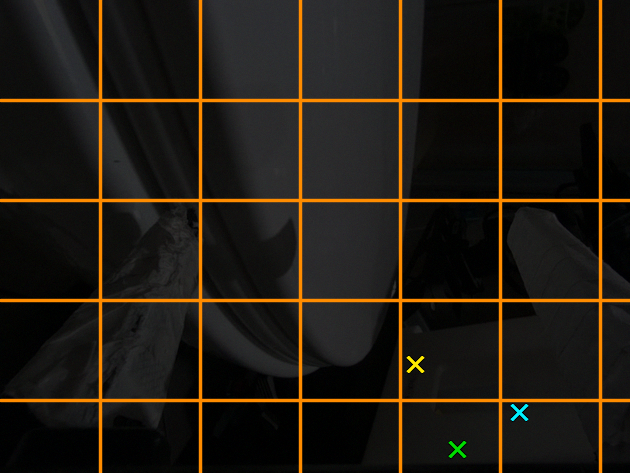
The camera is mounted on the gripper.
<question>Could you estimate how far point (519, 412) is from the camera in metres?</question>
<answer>Somewhere near 0.330 m.</answer>
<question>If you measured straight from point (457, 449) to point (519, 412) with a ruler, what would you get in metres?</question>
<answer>0.057 m</answer>
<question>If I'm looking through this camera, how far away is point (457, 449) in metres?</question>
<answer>I'd say 0.329 m.</answer>
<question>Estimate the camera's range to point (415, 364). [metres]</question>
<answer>Estimated at 0.432 m.</answer>
